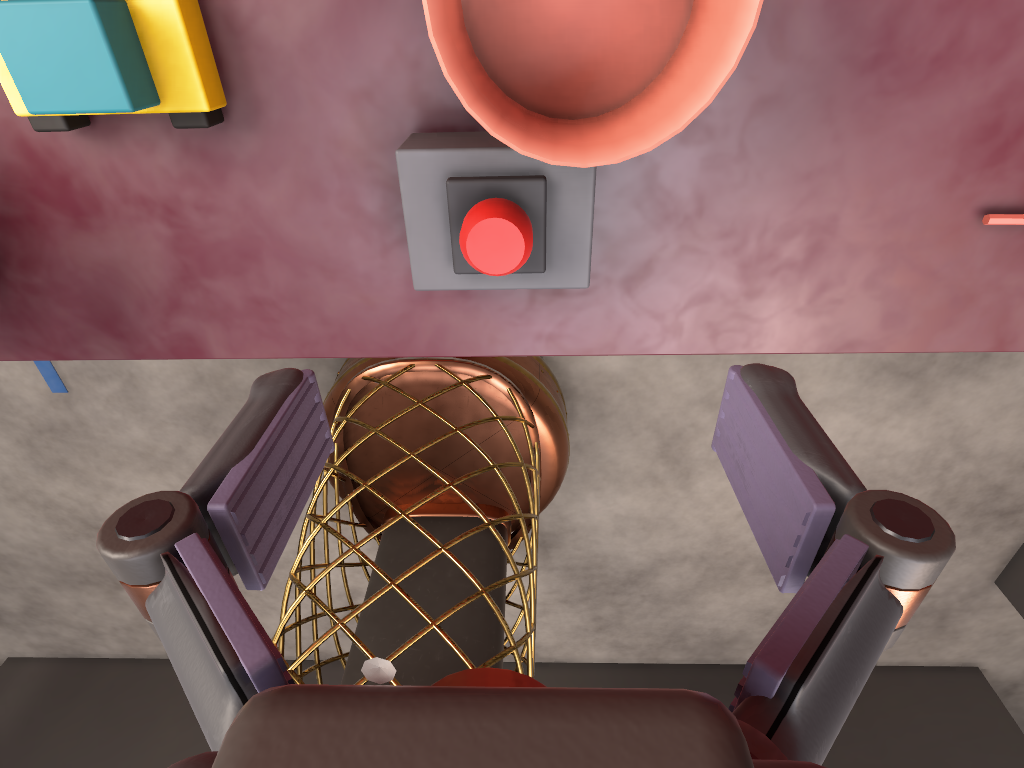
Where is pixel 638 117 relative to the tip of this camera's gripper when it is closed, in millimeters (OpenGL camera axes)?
(56, 128, -118)

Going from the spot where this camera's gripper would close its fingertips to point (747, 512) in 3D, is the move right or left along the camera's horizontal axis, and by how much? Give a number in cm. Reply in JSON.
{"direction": "right", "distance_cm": 4.8}

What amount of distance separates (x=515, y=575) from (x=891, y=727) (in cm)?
174.4

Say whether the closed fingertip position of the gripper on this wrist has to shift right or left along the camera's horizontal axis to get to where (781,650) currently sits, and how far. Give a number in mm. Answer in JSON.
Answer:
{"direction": "right", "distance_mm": 33}

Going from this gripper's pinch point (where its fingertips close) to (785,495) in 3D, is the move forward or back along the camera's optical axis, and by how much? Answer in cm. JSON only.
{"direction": "back", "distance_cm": 3.6}

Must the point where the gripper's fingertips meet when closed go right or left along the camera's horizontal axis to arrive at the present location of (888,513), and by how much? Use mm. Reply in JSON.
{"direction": "right", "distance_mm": 58}

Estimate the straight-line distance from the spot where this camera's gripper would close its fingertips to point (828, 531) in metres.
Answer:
0.069

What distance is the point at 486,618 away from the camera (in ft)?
3.385

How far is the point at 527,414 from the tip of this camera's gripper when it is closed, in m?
0.954

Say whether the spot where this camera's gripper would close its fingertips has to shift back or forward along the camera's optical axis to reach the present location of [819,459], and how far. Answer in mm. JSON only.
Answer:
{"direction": "back", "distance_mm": 37}

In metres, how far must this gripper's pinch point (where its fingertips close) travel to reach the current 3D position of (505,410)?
0.965

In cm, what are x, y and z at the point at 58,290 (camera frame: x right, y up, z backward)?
(-30.3, 6.2, -37.0)

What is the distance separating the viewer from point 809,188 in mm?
321

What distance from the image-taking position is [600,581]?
5.632 feet

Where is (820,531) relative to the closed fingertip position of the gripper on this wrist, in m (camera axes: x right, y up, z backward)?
(0.051, -0.020, 0.042)

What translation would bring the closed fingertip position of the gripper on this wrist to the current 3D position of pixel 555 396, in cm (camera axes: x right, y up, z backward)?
(9.2, -2.2, -105.8)

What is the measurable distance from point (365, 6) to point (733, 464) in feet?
0.933

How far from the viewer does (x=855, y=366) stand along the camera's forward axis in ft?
4.121

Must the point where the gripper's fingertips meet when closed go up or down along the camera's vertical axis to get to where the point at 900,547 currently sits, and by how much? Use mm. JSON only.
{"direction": "down", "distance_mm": 19}

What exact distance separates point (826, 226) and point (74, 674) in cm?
267.5
